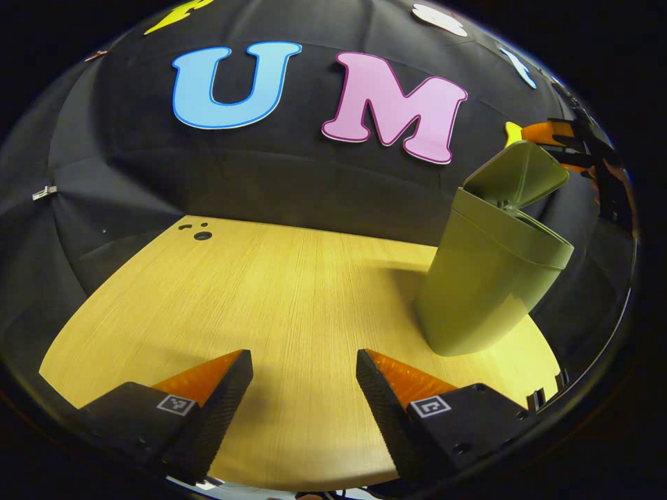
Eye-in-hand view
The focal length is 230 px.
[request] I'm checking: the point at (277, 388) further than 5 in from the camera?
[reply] Yes
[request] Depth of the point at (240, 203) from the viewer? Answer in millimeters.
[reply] About 605 mm
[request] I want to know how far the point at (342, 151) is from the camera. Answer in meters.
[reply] About 0.513 m
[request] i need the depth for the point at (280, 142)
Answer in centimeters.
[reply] About 48.7 cm
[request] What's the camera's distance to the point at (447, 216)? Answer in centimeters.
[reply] About 57.6 cm
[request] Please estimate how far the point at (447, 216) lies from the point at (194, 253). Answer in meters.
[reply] About 0.699 m
